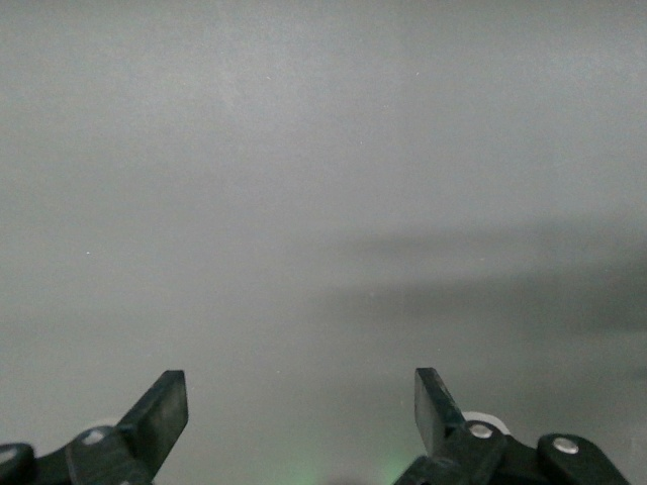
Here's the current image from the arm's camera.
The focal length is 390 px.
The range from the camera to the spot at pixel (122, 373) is 0.591 m.
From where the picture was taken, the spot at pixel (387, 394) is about 0.593 m away.
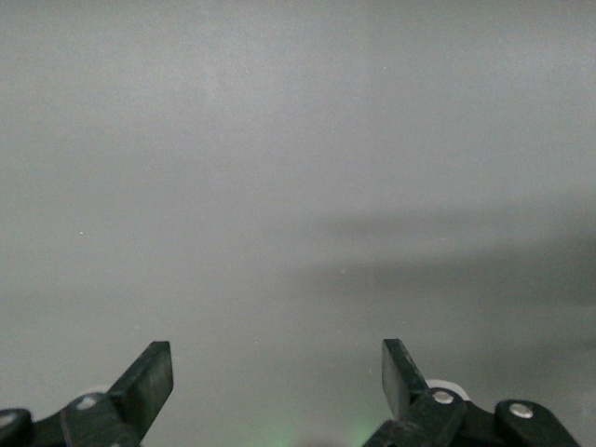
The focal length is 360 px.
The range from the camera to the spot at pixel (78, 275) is 0.559 m.
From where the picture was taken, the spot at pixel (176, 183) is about 0.521 m away.
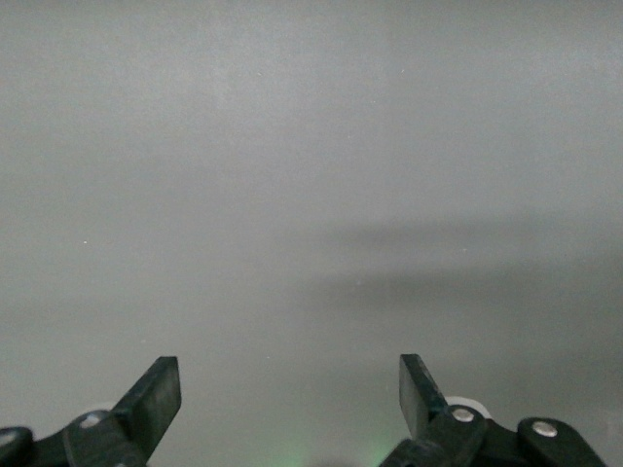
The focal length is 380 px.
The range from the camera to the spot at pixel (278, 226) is 0.531 m.
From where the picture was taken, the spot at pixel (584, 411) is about 0.601 m away.
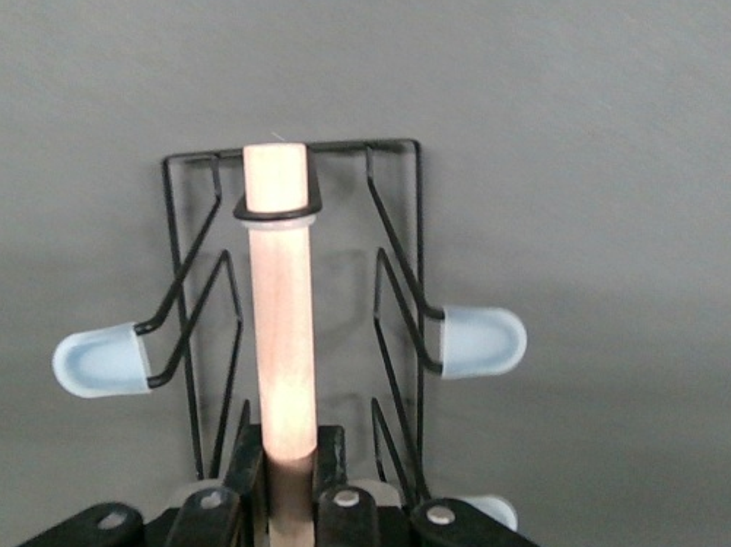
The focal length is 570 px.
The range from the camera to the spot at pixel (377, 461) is 0.346 m.
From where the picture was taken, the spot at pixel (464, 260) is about 0.327 m away.
